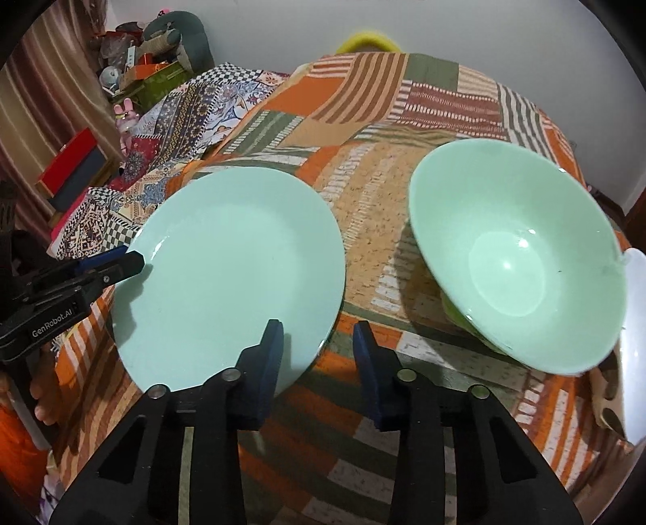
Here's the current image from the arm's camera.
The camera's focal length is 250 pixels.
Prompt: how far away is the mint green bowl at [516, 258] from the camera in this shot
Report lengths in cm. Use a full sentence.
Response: The distance from the camera to the mint green bowl at [516, 258] is 12.2 centimeters.

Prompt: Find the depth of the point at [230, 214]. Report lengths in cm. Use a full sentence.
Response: Looking through the camera, the point at [230, 214] is about 18.5 centimeters away.

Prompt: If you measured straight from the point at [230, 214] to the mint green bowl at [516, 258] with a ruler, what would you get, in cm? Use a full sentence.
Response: A straight line from the point at [230, 214] to the mint green bowl at [516, 258] would be 20.8 centimeters long.

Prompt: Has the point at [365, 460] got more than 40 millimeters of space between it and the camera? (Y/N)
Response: Y

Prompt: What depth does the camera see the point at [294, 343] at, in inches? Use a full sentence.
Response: Looking through the camera, the point at [294, 343] is about 5.0 inches away.

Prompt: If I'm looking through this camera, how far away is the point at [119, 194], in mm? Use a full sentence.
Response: Relative to the camera, the point at [119, 194] sits at a depth of 429 millimeters.

